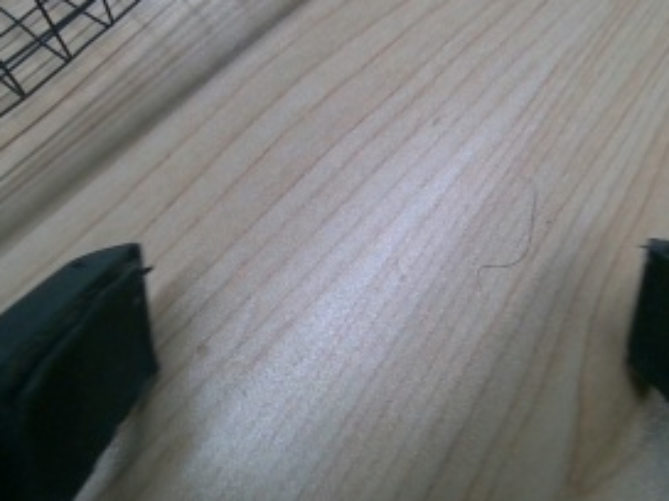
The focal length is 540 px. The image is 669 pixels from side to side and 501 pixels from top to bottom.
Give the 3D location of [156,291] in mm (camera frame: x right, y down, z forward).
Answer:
(-35, 8, 105)

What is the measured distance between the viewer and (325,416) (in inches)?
3.73

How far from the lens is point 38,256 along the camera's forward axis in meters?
0.108

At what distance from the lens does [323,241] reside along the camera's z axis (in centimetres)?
10.9

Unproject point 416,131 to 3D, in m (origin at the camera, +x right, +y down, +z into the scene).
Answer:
(0.019, -0.027, 0.120)

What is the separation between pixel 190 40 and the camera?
131 millimetres

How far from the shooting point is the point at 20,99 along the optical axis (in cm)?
12.5

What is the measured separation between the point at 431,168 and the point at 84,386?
80 millimetres

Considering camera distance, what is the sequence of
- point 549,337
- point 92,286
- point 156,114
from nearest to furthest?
point 92,286, point 549,337, point 156,114

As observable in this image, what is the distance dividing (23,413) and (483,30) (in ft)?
0.415

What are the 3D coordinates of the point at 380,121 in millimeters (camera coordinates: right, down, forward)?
(10, -29, 121)

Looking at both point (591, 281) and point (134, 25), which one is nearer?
point (591, 281)

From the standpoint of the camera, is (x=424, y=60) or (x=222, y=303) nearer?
(x=222, y=303)

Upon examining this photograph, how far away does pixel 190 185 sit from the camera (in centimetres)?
11.4

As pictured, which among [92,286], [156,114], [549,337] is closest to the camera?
[92,286]

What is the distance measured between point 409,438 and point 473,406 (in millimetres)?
13

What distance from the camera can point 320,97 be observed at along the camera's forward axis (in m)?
0.123

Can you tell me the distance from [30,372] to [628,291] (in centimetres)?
10.2

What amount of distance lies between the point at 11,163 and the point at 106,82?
0.094 feet

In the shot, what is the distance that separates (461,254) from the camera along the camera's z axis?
0.108 m

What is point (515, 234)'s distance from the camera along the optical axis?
0.359 feet

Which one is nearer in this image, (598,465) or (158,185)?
(598,465)
